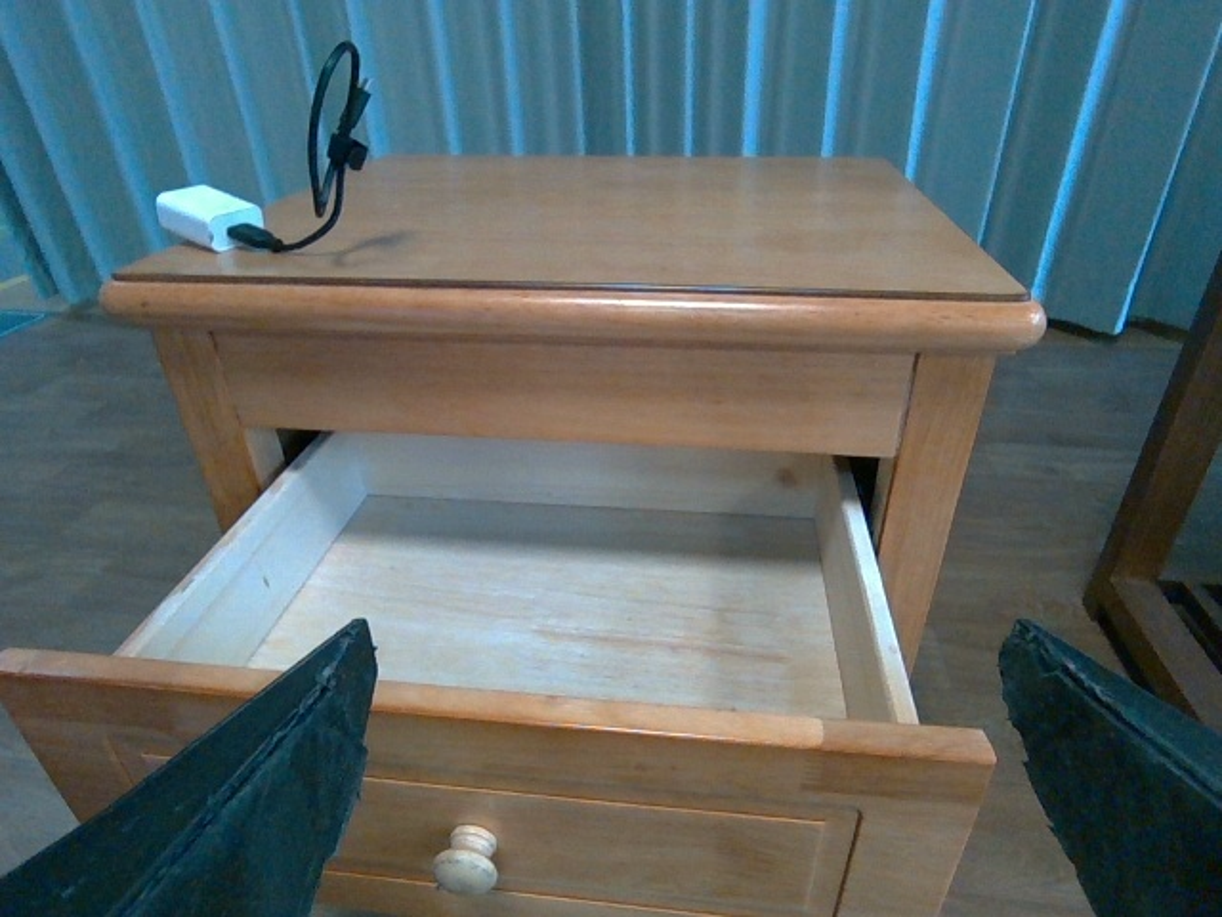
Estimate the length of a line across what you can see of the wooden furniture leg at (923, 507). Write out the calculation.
Actual size: about 4.2 cm
Endpoints: (881, 496), (953, 515)
Apparent size = sqrt((953 - 881)^2 + (515 - 496)^2) = 74 px
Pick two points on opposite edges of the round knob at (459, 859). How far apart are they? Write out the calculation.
Actual size: about 2.2 cm
Endpoints: (434, 859), (491, 859)
Apparent size = 491 - 434 = 57 px
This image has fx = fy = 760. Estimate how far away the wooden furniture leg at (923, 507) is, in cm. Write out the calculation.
Distance from the camera = focal length * actual size / apparent size = 760 * 4.2 / 74 = 43.1 cm
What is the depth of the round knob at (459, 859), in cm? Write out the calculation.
Distance from the camera = focal length * actual size / apparent size = 760 * 2.2 / 57 = 29.3 cm
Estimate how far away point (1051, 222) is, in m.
1.553
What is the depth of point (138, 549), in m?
1.044
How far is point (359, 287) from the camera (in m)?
0.389
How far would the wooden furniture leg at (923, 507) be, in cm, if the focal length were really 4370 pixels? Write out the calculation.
Distance from the camera = focal length * actual size / apparent size = 4370 * 4.2 / 74 = 248.0 cm
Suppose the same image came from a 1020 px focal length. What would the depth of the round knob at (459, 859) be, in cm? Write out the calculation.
Distance from the camera = focal length * actual size / apparent size = 1020 * 2.2 / 57 = 39.4 cm
